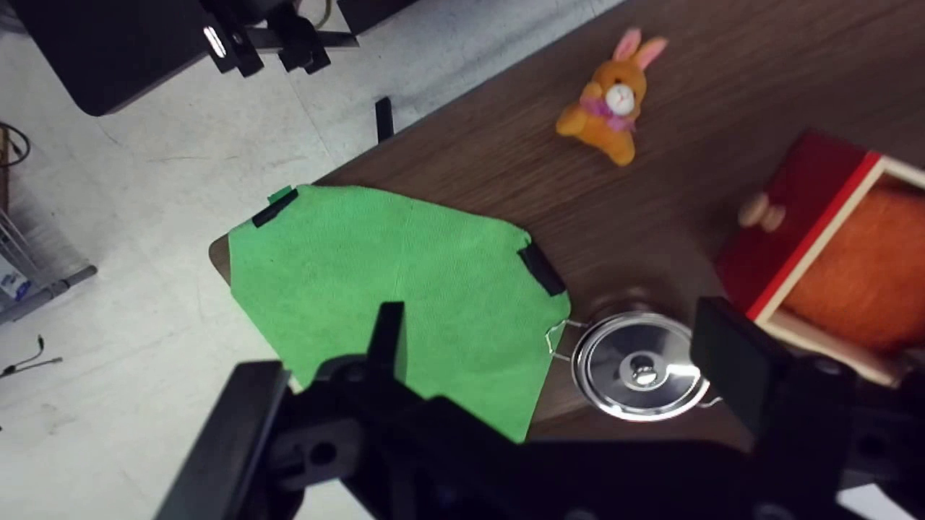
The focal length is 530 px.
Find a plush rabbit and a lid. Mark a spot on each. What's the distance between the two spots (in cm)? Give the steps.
Plush rabbit: at (598, 118), depth ≈ 33.4 cm
Lid: at (640, 381), depth ≈ 42.5 cm
Gap across the image ≈ 19.5 cm
Depth gap = 42.5 - 33.4 = 9.1 cm
Distance = √(gap across the image² + depth gap²) = √(19.5² + 9.1²) = 21.5 cm
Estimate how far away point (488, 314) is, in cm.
45.5
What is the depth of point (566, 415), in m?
0.48
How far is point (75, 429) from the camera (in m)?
1.62
